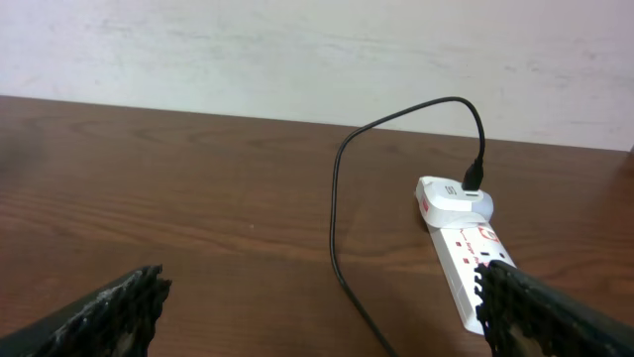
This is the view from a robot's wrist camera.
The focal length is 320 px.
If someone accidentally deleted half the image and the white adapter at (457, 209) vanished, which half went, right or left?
Right.
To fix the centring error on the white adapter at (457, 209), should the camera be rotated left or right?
Right.
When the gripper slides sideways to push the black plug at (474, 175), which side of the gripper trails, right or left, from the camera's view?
Left.
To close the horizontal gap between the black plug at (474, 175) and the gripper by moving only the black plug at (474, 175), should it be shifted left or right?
Left.
